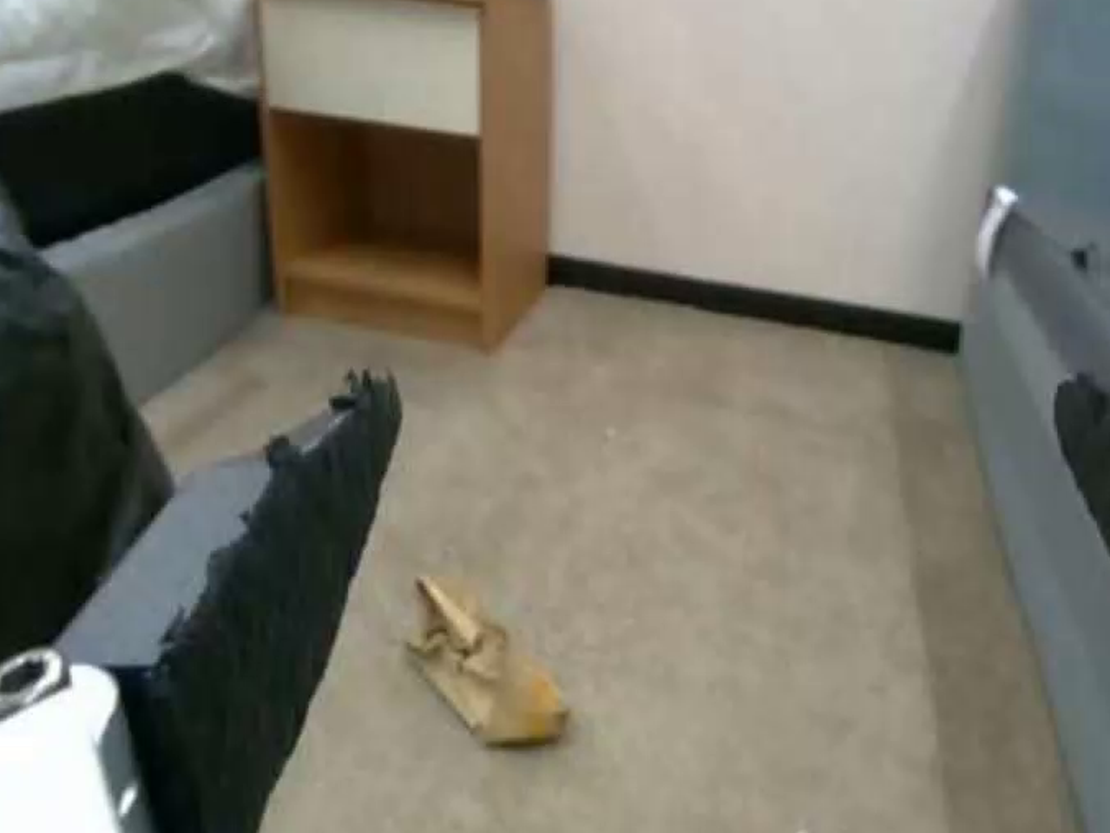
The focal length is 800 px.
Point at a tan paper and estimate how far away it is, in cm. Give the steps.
Pixel: (480, 671)
Edges: (422, 612), (549, 743)
Size in the image = sqrt((549 - 422)**2 + (743 - 612)**2) = 182 px
True size ~ 16.0 cm
Distance = focal length * true size / size in the image = 800 * 16.0 / 182 = 70.3 cm
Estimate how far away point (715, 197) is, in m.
1.545
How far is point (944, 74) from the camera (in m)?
1.407
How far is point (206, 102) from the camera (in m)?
1.254
